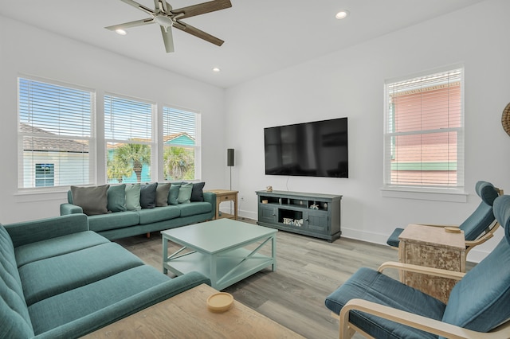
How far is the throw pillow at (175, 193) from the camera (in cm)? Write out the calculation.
Opposite edges: (175, 183), (172, 205)
True size ≈ 38.6 cm
Size in the image = sqrt((175 - 172)^2 + (205 - 183)^2) = 22 px
Focal length ≈ 240 px
Distance from the camera = focal length * true size / size in the image = 240 * 38.6 / 22 = 421.1 cm
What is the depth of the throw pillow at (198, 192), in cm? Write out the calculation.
Opposite edges: (198, 182), (197, 202)
True size ≈ 37.5 cm
Size in the image = sqrt((198 - 197)^2 + (202 - 182)^2) = 20 px
Distance from the camera = focal length * true size / size in the image = 240 * 37.5 / 20 = 450.0 cm
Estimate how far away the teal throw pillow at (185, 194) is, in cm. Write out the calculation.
Opposite edges: (186, 183), (183, 203)
True size ≈ 37.1 cm
Size in the image = sqrt((186 - 183)^2 + (203 - 183)^2) = 20 px
Distance from the camera = focal length * true size / size in the image = 240 * 37.1 / 20 = 445.2 cm
